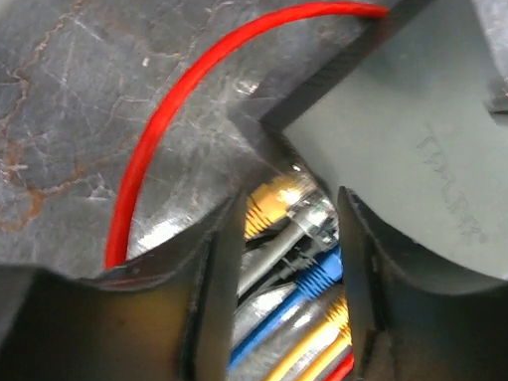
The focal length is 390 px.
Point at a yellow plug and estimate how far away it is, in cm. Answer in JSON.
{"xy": [270, 202], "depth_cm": 15.8}
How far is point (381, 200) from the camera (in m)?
0.168
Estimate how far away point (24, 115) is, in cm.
12.4
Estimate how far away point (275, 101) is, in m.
0.166
